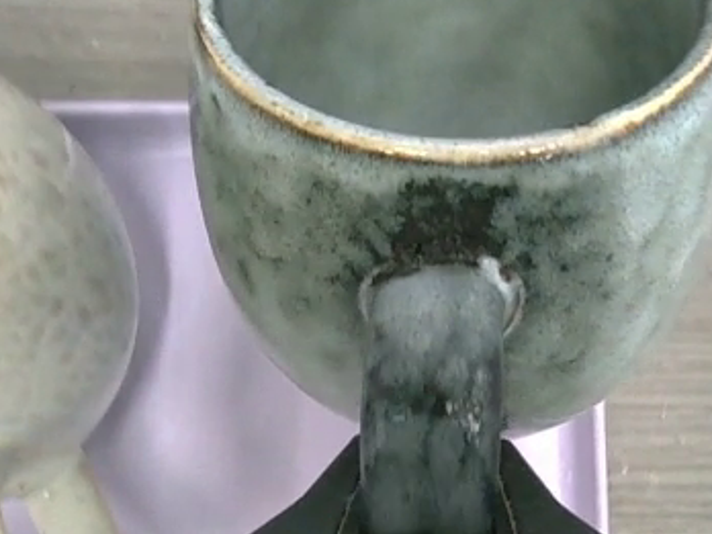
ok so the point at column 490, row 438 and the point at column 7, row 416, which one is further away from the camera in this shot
the point at column 7, row 416
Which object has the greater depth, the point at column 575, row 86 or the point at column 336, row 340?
the point at column 575, row 86
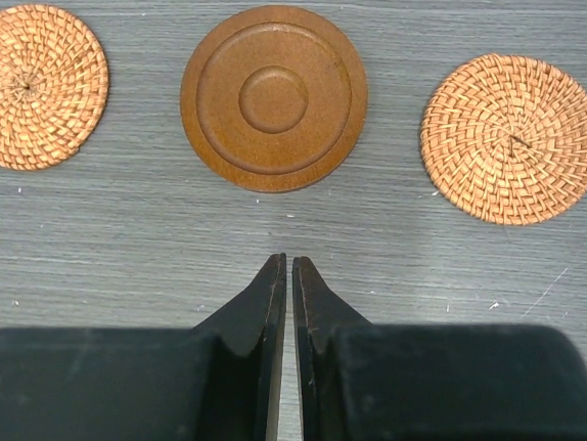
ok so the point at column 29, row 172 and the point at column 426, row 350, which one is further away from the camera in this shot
the point at column 29, row 172
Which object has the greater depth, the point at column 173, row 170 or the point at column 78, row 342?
the point at column 173, row 170
